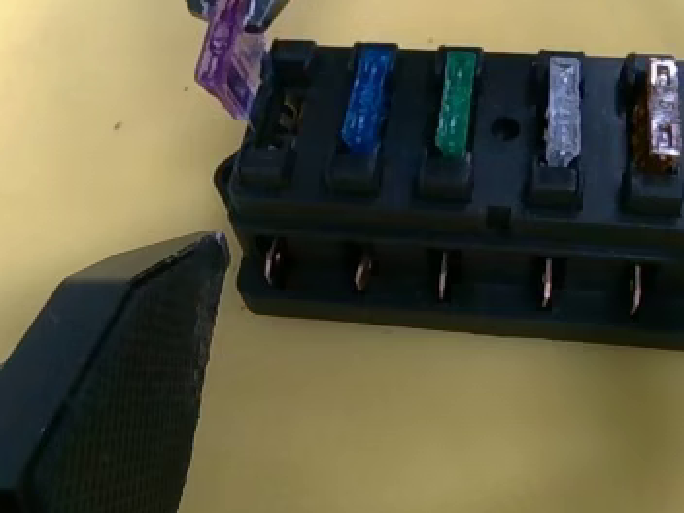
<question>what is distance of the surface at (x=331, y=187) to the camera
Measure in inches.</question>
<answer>4.9 in</answer>
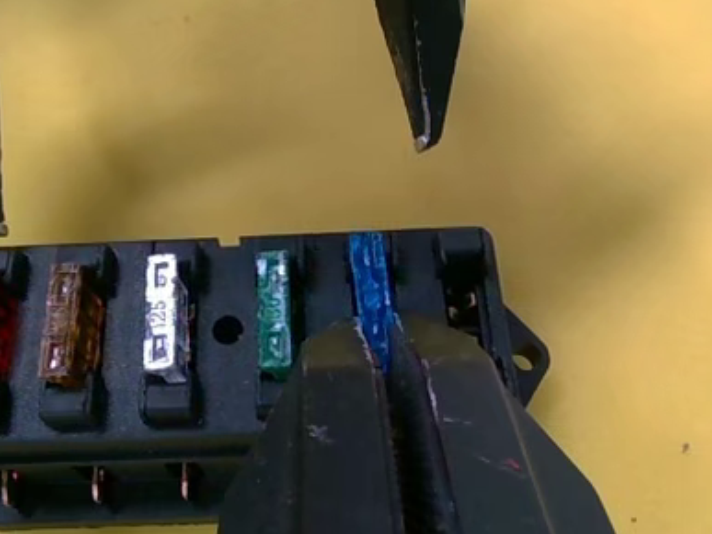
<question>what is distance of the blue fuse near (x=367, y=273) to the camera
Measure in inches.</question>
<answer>4.6 in</answer>
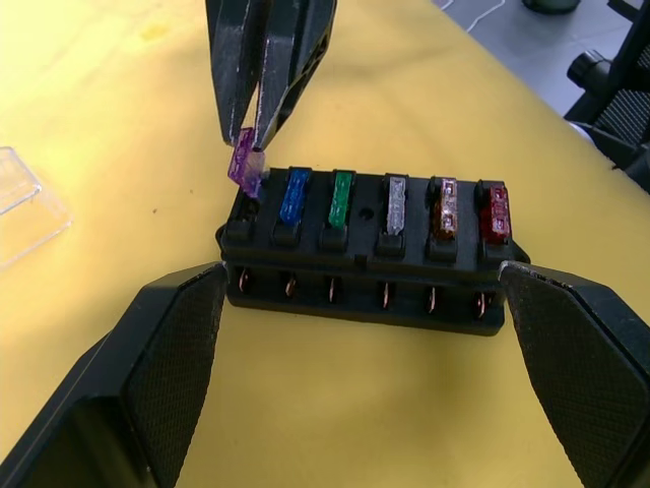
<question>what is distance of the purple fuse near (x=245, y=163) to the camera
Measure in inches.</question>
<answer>4.7 in</answer>
